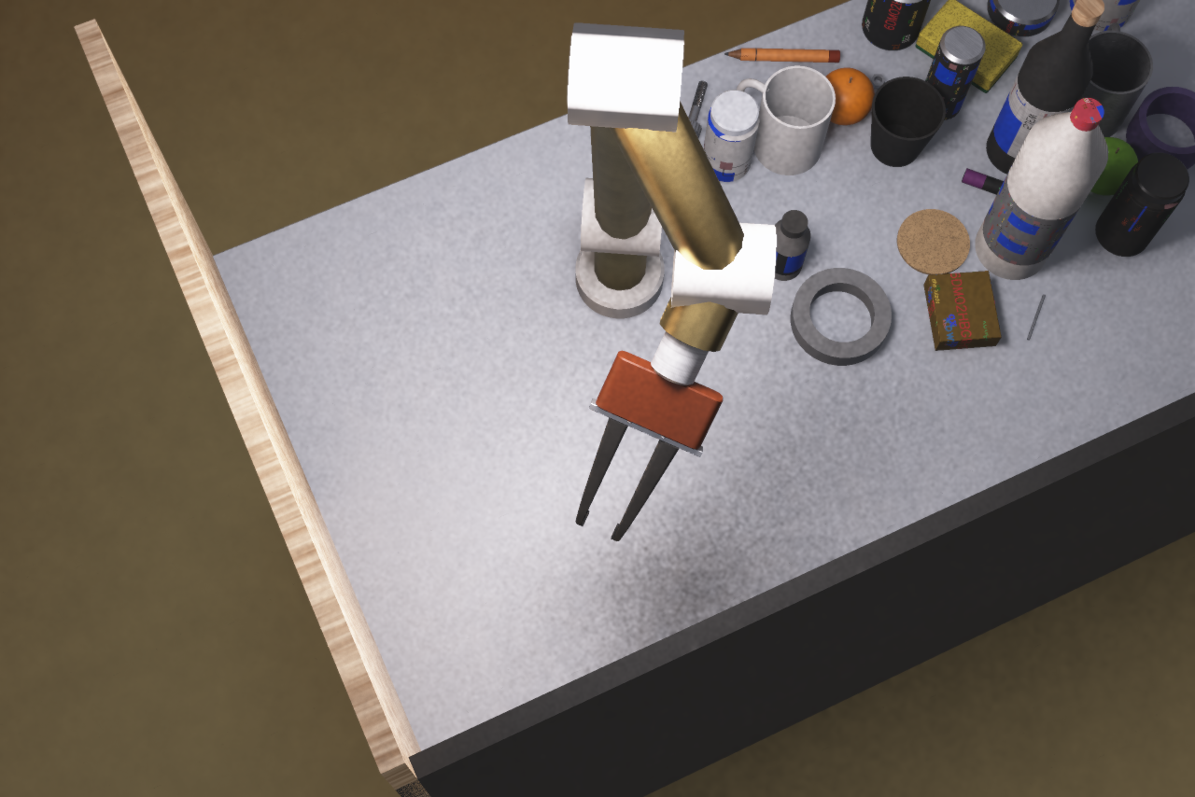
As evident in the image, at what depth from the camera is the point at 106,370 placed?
98.73 inches

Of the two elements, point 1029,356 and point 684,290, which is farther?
point 1029,356

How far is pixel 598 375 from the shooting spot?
1823mm

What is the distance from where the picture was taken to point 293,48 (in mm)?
2726

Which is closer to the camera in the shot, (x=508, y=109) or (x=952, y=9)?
(x=952, y=9)

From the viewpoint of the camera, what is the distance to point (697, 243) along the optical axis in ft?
4.373

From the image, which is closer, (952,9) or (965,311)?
(965,311)

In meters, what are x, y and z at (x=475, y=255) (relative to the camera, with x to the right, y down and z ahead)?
(-0.146, -0.172, 1.878)

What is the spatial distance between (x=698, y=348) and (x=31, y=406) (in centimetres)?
147.5

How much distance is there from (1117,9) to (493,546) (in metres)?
1.021

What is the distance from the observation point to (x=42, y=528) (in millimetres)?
2413

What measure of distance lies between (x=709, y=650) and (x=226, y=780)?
1.159 m

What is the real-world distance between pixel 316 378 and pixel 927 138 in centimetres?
77.1

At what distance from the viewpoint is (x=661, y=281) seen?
6.011 ft

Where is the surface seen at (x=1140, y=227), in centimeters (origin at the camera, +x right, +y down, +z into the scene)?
(62.7, -19.8, 180.7)

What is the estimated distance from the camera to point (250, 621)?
2.364m

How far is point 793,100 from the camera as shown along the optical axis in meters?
1.912
